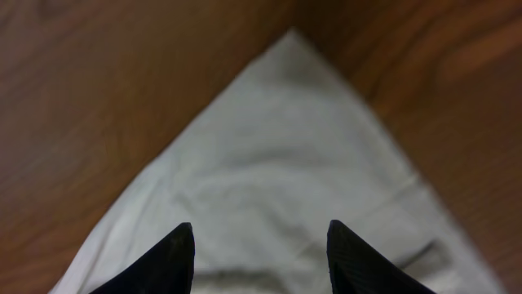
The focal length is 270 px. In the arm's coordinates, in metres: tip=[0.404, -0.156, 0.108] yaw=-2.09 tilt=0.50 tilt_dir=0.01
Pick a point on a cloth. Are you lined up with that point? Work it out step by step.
Cloth: at (283, 162)
Spot straight below the gripper: (298, 190)
Gap right in the picture ~ -0.012 m
Gap up in the picture ~ 0.022 m
Picture right, in the arm's axes = (cos(yaw), sin(yaw)) = (cos(-2.09), sin(-2.09)) = (-0.496, -0.868)
Picture up, in the arm's axes = (-sin(yaw), cos(yaw)) = (0.868, -0.496)
Move = gap right * picture right + gap up * picture up = -0.012 * (-0.496, -0.868) + 0.022 * (0.868, -0.496) = (0.025, 0.000) m
New position = tip + move = (0.404, -0.156) + (0.025, 0.000) = (0.429, -0.156) m
Length of the move = sqrt(0.025**2 + 0.000**2) = 0.025 m
Lined up (within 0.02 m)? 0.025 >= 0.02, so no
